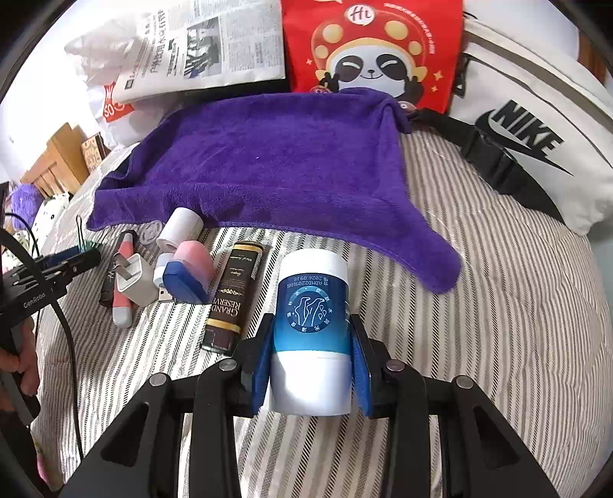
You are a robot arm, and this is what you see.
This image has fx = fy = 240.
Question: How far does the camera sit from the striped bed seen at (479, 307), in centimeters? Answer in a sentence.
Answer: That's 13.0 cm.

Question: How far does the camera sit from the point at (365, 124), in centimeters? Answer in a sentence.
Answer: That's 24.5 cm.

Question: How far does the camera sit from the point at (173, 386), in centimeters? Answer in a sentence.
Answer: That's 6.4 cm.

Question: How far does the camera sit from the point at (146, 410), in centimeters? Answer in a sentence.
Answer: That's 4.8 cm.

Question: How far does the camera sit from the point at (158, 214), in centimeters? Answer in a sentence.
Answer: That's 18.0 cm.

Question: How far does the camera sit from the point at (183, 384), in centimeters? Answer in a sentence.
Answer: That's 6.6 cm.

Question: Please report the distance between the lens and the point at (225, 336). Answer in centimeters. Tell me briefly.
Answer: Approximately 12.5 cm.

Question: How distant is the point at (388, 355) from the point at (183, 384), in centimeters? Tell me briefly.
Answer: Looks like 7.7 cm.

